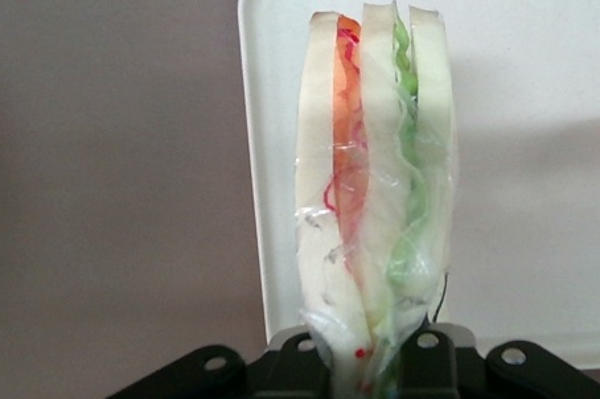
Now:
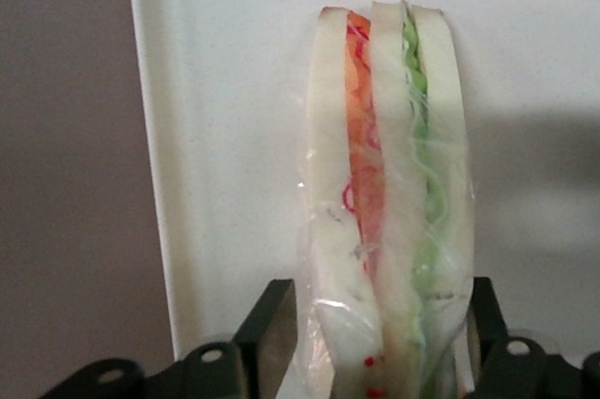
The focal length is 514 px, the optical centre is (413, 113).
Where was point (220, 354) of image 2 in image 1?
on the gripper
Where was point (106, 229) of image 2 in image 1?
[209, 211]
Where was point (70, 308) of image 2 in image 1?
[181, 267]
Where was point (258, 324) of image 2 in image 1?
on the gripper
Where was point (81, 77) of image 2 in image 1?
[195, 106]
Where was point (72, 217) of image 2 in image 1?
[184, 203]
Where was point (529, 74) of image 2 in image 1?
[496, 105]
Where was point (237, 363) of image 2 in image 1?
on the gripper
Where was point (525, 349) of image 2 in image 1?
on the gripper
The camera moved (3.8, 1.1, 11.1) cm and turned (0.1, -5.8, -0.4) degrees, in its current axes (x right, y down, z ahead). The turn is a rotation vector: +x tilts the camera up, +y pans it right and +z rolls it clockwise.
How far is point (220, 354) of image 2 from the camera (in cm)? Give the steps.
Match in image 1: it moves with the camera, so can't triangulate
Estimated depth: about 11.1 cm
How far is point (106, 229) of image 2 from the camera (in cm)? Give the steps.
Match in image 1: (209, 211)
Lens distortion: small
Without the rotation = (209, 211) rotated by (-0.1, 5.8, 0.4) degrees = (266, 207)
Shift in x = 266 - 106 = 160 px
Pixels from centre = 266 - 413 = -147 px
Depth = (focal length * move right - pixels from centre * move ahead) / shift = (514 * 3.8 - (-147) * 11.1) / 160 = (1953.2 - (-1631.7)) / 160 = 3584.9 / 160 = 22.4 cm
